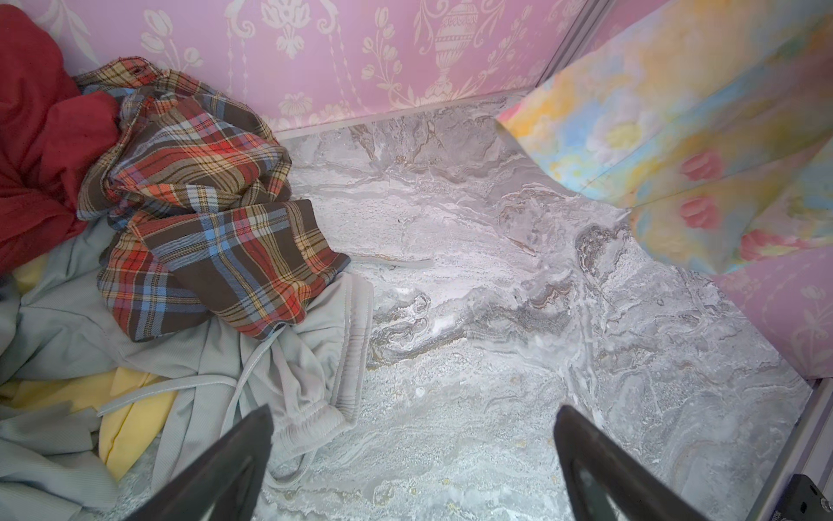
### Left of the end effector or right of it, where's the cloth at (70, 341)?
left

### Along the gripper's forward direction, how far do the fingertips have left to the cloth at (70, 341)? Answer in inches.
approximately 5.8 in

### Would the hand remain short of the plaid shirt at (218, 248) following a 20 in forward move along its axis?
no

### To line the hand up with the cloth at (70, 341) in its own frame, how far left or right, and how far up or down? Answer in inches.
12.2 in to the left and 3.8 in down

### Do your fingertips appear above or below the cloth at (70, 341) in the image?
below

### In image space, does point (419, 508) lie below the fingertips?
yes

